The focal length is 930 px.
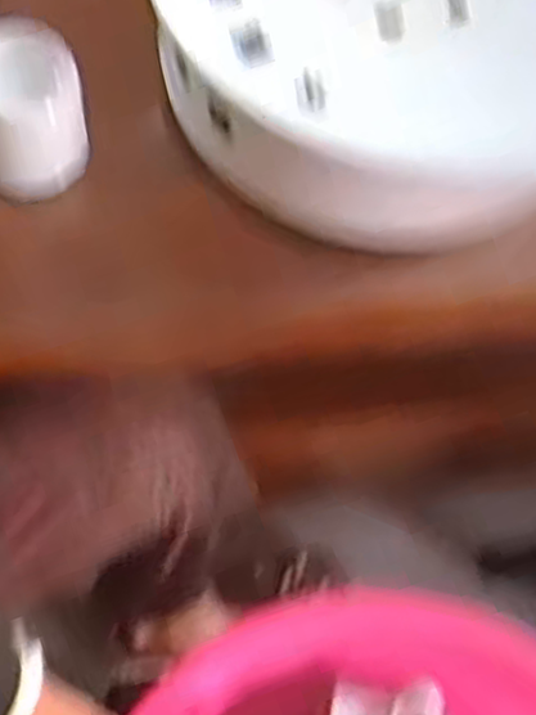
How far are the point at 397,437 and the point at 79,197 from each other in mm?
331

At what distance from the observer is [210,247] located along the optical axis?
43.6 centimetres

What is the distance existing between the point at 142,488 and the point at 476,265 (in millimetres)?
187

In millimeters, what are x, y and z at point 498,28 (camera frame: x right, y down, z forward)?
(97, -142, 423)

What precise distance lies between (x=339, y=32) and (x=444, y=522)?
49.8 centimetres

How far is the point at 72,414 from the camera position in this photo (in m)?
0.412

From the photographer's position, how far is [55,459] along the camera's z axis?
1.331 feet

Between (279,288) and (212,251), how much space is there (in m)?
0.036

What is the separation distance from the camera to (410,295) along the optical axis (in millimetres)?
445

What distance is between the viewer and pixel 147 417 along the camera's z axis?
1.381 feet

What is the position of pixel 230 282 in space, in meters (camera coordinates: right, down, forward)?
(-0.019, -0.035, 0.437)

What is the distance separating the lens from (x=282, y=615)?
1.613 ft

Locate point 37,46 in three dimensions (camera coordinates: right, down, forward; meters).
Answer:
(-0.101, -0.135, 0.395)

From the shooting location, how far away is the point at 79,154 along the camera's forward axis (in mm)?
421

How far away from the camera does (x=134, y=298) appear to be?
16.79 inches

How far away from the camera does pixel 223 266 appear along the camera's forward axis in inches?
17.20
